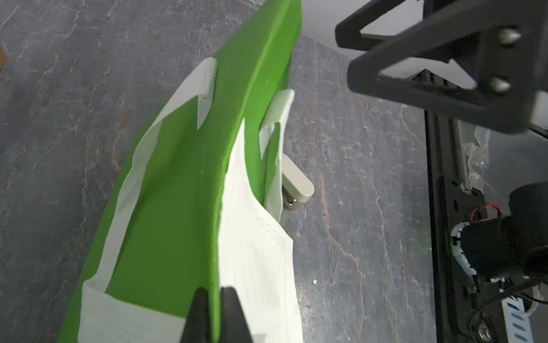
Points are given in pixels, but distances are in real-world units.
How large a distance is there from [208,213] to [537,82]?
5.95 inches

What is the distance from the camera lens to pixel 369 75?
0.556 ft

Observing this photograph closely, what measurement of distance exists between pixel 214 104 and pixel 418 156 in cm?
46.1

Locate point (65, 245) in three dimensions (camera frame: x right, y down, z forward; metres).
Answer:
(-0.199, 0.067, 0.258)

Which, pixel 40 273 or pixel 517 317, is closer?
pixel 40 273

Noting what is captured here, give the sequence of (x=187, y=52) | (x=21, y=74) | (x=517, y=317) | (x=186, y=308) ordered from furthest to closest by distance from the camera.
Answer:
(x=517, y=317) > (x=187, y=52) > (x=21, y=74) > (x=186, y=308)

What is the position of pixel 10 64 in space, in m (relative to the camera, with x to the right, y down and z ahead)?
(-0.307, -0.115, 0.282)

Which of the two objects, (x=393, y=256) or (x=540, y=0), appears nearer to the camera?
(x=540, y=0)

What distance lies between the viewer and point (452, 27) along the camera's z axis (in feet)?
0.479

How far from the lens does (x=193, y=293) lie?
86 millimetres

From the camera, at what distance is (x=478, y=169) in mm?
551

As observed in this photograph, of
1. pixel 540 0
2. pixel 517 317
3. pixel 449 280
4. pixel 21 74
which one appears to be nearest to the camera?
pixel 540 0

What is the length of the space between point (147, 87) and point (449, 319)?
1.476ft

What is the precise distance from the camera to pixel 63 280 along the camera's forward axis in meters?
0.250

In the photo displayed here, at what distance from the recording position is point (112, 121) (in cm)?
31.7

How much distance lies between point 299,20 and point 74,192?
0.265 m

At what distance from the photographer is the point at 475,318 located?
426mm

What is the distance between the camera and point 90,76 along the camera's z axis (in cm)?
32.2

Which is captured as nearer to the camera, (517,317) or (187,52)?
(187,52)

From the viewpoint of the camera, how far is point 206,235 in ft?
0.284

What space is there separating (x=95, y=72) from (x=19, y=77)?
3.29 inches

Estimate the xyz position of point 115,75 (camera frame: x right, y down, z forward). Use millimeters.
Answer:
(-202, -114, 337)

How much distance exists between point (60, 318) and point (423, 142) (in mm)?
537
